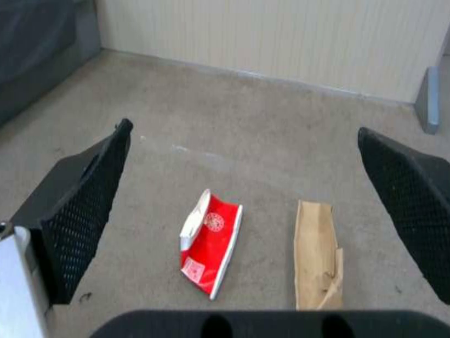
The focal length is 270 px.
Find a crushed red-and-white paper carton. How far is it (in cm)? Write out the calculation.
Pixel: (211, 229)
Edge pixels: (180, 233), (231, 252)
Apparent size = sqrt((231 - 180)**2 + (252 - 233)**2) = 54 px
Actual size ~ 10.1 cm
Distance = focal length * actual size / apparent size = 270 * 10.1 / 54 = 50.5 cm
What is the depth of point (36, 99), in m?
0.846
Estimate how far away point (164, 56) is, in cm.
108.7
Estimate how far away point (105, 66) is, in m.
1.038
